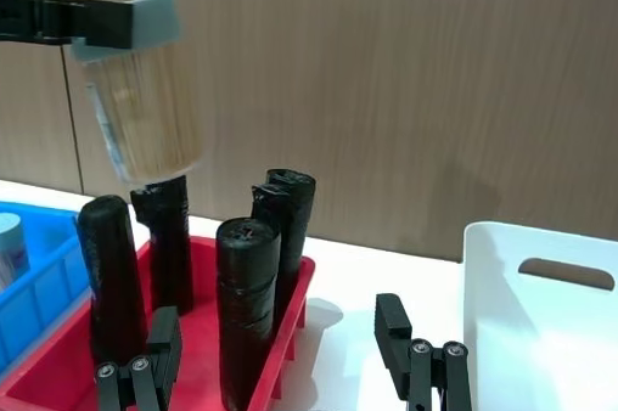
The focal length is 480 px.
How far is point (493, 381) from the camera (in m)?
0.422
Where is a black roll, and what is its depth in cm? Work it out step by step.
Pixel: (118, 327)
Endpoints: (90, 282), (137, 277)
Size in pixels = sqrt((137 - 90)^2 + (282 - 277)^2) = 47 px
Physical size ≈ 3.6 cm
Depth = focal length * physical size / size in pixels = 480 * 3.6 / 47 = 36.8 cm
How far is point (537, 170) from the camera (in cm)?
53.6
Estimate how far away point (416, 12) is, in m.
0.519
